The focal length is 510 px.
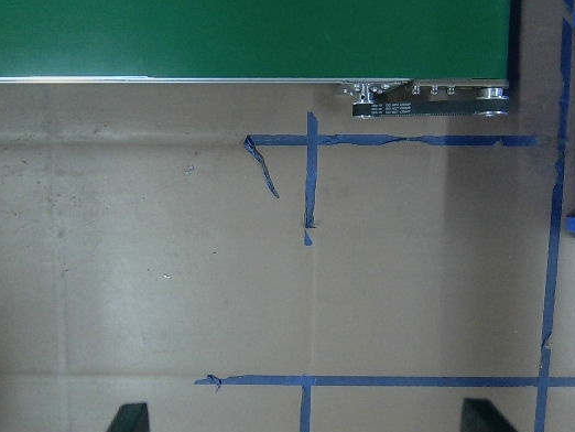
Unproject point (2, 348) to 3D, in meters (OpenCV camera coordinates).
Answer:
(-0.285, 0.133, 0.495)

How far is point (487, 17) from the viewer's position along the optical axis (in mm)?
420

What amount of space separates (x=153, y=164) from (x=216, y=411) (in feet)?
0.836

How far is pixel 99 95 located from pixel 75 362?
263 mm

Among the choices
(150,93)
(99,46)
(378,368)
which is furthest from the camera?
(378,368)

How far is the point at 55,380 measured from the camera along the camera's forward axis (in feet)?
1.640

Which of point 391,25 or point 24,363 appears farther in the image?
point 24,363

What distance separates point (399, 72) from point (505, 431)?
0.338m

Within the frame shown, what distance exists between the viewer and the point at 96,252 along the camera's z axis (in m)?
0.491

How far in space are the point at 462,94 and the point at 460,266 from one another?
0.171 meters

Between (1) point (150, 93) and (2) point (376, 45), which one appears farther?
(1) point (150, 93)

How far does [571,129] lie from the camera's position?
497 millimetres

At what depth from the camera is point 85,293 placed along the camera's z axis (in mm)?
494

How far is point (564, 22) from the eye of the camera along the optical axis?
0.488m

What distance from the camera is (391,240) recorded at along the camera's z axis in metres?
0.501

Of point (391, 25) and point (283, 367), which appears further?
point (283, 367)

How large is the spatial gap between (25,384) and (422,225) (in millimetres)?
425

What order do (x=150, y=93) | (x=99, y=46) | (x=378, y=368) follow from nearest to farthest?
(x=99, y=46) < (x=150, y=93) < (x=378, y=368)

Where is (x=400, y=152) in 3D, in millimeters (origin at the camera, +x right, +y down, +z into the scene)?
(107, -60, 494)

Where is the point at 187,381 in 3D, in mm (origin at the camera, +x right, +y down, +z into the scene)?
(-100, 167, 506)

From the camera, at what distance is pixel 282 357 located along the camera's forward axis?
508 millimetres

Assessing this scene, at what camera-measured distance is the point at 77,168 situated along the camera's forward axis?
483 mm

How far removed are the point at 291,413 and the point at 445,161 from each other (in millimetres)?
292
